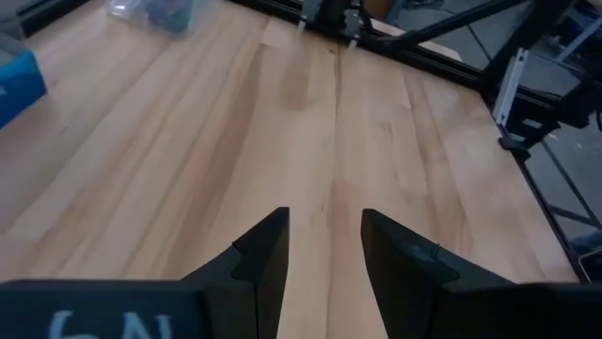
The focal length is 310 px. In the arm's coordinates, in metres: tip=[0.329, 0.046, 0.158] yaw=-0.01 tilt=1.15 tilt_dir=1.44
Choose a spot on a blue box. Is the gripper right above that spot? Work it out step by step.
Blue box: pixel (22, 80)
Where the gripper would land: below the image
Error right in the image ≈ -0.249 m
Error up in the image ≈ 0.193 m
Image right, in the arm's axes = (cos(yaw), sin(yaw)) = (cos(-0.01), sin(-0.01)) = (1.000, -0.010)
Image up, in the arm's axes = (-sin(yaw), cos(yaw)) = (0.010, 1.000)
Move = error right × image right + error up × image up = -0.249 × (1.000, -0.010) + 0.193 × (0.010, 1.000) = (-0.247, 0.195) m
Goal = tip + move = (0.329, 0.046) + (-0.247, 0.195) = (0.082, 0.241) m
Distance to move = √((-0.247)² + 0.195²) = 0.315 m
Lined up (within 0.02 m)? 0.315 ≥ 0.02, so no
